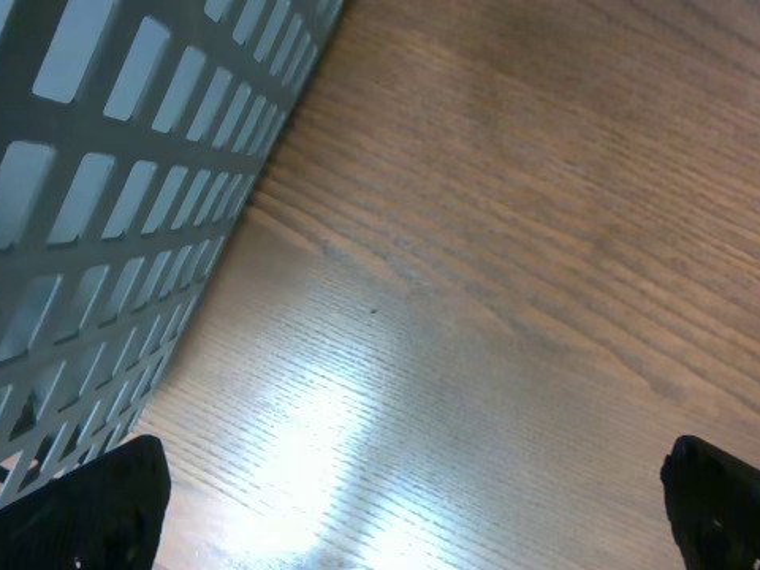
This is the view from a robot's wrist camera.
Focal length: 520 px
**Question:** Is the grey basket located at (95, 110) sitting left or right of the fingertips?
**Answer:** left

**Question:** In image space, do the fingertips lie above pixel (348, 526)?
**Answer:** yes

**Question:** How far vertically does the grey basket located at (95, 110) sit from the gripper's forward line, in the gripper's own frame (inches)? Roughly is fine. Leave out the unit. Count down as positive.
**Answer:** -2

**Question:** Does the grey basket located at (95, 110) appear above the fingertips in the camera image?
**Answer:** yes

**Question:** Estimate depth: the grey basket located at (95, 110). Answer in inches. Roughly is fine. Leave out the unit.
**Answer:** 5

